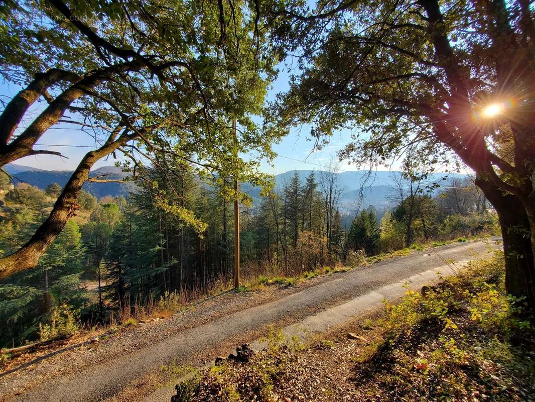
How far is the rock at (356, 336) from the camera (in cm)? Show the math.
Endpoints: (347, 335), (366, 339)
Real size ≈ 40.3 cm
Apparent size = sqrt((366 - 347)^2 + (339 - 335)^2) = 19 px
Focal length ≈ 190 px
Depth = focal length * real size / apparent size = 190 * 40.3 / 19 = 403.0 cm
